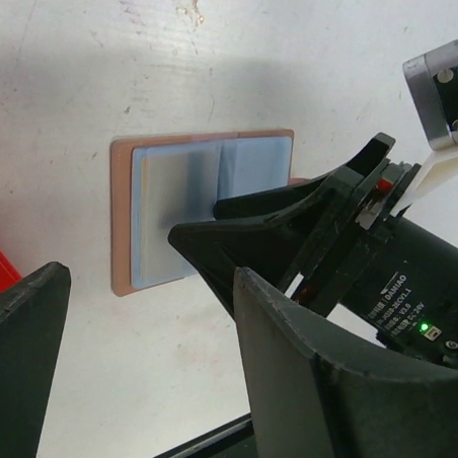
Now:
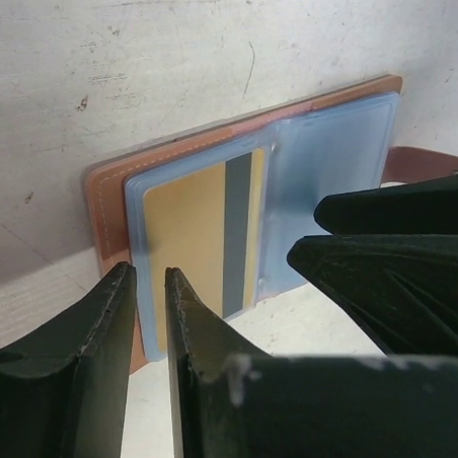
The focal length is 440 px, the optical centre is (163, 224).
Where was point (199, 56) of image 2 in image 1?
[184, 96]
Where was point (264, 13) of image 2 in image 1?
[218, 81]
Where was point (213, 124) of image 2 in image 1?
[190, 136]
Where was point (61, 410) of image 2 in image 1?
on the gripper
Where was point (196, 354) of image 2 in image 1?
on the gripper
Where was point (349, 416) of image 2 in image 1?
on the gripper
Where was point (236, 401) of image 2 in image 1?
on the gripper
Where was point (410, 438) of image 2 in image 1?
on the gripper
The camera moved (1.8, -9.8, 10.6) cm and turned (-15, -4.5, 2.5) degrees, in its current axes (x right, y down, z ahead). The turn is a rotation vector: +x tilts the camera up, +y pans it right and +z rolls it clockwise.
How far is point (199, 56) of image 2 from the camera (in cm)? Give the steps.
Match in image 1: (184, 96)
Lens distortion: small
Without the rotation = (184, 96) rotated by (15, 4.5, -2.5) degrees = (215, -46)
Shift in y = -46 - 56 = -102 px
Pixels from centre = -46 - 224 = -270 px
Depth = (focal length × move down - pixels from centre × move ahead) / shift = (440 × (-9.8) - (-270) × 10.6) / (-102) = (-4312 - (-2862)) / (-102) = -1450 / (-102) = 14.2 cm
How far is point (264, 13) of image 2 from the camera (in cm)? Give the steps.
Match in image 1: (218, 81)
Lens distortion: small
Without the rotation = (218, 81) rotated by (15, 4.5, -2.5) degrees = (254, -69)
Shift in y = -69 - 13 = -82 px
Pixels from centre = -69 - 224 = -293 px
Depth = (focal length × move down - pixels from centre × move ahead) / shift = (440 × (-9.8) - (-293) × 10.6) / (-82) = (-4312 - (-3105.8)) / (-82) = -1206.2 / (-82) = 14.7 cm
